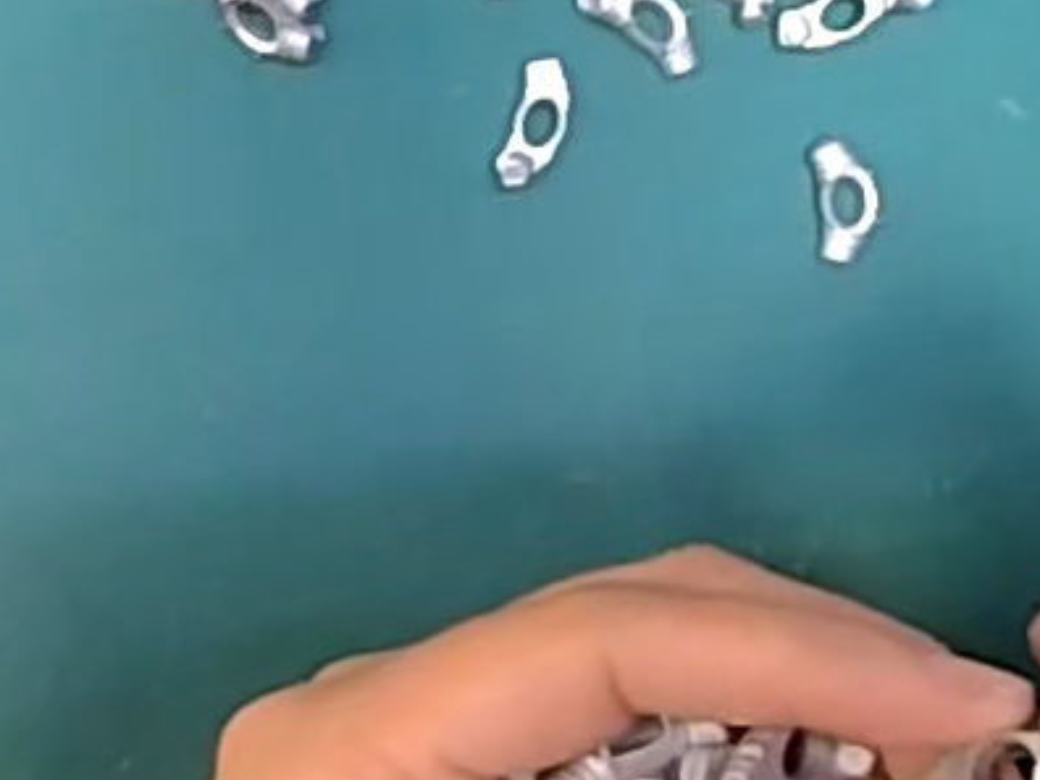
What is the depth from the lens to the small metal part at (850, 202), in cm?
29.2
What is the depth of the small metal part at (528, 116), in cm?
29.3
